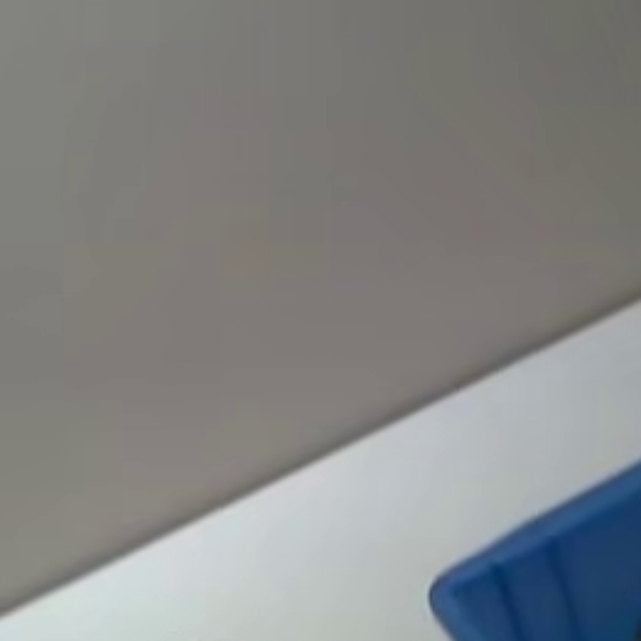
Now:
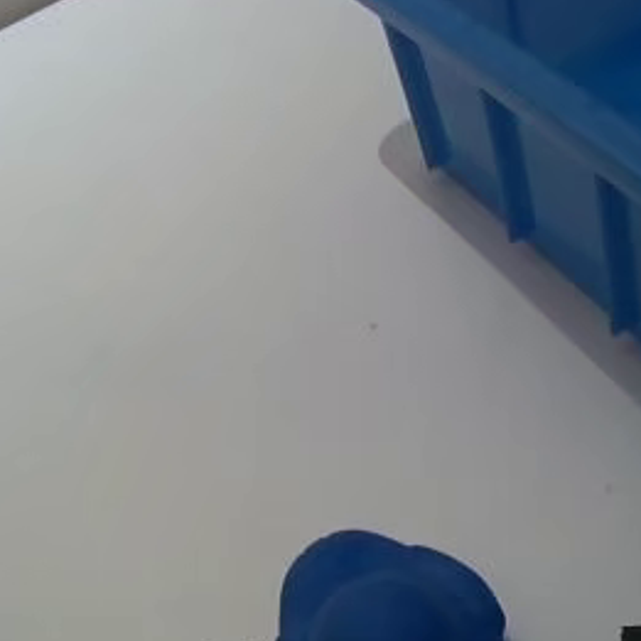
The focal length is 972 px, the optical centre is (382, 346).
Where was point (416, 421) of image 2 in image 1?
out of view
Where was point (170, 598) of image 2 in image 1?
out of view
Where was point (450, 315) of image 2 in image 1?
out of view
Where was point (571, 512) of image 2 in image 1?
out of view
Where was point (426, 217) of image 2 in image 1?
out of view
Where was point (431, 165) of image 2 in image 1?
out of view
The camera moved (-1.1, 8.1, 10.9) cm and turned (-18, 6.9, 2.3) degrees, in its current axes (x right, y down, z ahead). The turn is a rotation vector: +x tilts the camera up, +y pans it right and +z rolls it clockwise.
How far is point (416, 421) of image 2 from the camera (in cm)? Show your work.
Match in image 1: out of view, so can't triangulate
Estimated depth ≈ 23.6 cm
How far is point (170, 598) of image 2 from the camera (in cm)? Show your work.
Match in image 1: out of view, so can't triangulate
Estimated depth ≈ 21.8 cm
